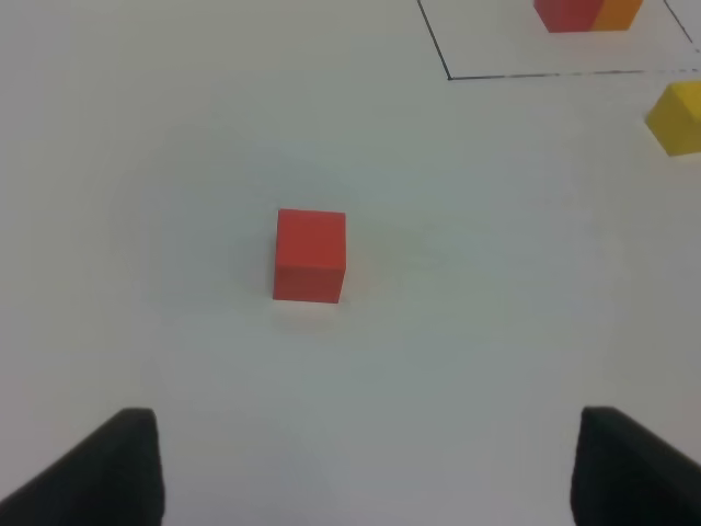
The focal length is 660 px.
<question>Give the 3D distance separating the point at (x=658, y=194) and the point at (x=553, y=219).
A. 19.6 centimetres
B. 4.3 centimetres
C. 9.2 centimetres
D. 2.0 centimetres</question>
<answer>C</answer>
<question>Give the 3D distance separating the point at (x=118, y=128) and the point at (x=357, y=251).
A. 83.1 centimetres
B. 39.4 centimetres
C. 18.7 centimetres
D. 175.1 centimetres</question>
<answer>C</answer>
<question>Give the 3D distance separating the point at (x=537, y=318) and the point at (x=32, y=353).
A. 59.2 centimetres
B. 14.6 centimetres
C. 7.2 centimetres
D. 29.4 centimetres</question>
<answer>D</answer>
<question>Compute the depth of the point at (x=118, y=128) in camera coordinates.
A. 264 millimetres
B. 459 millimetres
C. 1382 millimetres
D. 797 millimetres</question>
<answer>B</answer>
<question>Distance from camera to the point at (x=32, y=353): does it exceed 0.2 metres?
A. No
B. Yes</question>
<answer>B</answer>
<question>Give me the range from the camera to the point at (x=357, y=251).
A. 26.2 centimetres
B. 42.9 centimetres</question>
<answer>B</answer>
